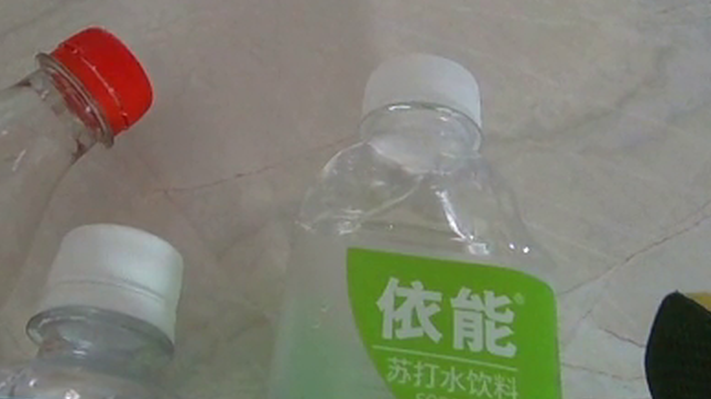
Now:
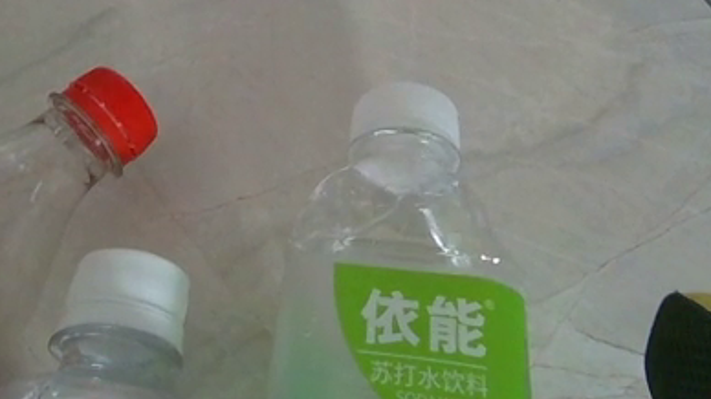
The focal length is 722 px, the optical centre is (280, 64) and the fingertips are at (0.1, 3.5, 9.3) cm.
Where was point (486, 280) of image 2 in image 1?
[515, 272]
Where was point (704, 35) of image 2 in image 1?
out of view
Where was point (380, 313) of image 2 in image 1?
[398, 305]
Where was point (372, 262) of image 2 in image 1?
[389, 248]
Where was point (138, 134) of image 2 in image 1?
[131, 101]
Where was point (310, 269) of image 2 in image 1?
[319, 254]
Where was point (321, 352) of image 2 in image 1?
[331, 346]
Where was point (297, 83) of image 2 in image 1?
[303, 54]
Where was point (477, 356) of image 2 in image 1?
[506, 356]
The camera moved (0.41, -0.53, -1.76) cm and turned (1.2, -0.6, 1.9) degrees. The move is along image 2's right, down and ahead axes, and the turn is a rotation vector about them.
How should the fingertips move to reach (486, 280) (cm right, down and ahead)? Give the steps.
In image 1: (515, 272)
Lens distortion: small
Corrected for the turn = (515, 272) rotated by (-1.2, 0.6, -1.9) degrees = (532, 281)
Shift in x = 532 - 486 = 46 px
Pixels from centre = 532 - 280 = 252 px
Depth = (focal length * move right - pixels from centre * move ahead) / shift = (722 * 0.41 - 252 * (-1.76)) / 46 = (296.02 - (-443.52)) / 46 = 739.54 / 46 = 16.1 cm
Right of the camera = (x - centre x) * depth / focal length = (486 - 280) * 16.1 / 722 = 4.6 cm
Down from the camera = (y - centre y) * depth / focal length = (280 - 64) * 16.1 / 722 = 4.8 cm
From the fingertips = (right, down, depth) - fingertips = (4.6, 4.8, 16.1) - (0.1, 3.5, 9.3) = (4.5, 1.3, 6.8) cm
Between the fingers? no
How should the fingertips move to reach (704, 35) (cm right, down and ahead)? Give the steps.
In image 1: out of view, so can't triangulate
Depth: about 27.9 cm
Right of the camera = (x - centre x) * depth / focal length = (704 - 280) * 27.9 / 722 = 16.4 cm
Down from the camera = (y - centre y) * depth / focal length = (35 - 64) * 27.9 / 722 = -1.1 cm
From the fingertips = (right, down, depth) - fingertips = (16.4, -1.1, 27.9) - (0.1, 3.5, 9.3) = (16.3, -4.6, 18.6) cm
Between the fingers? no
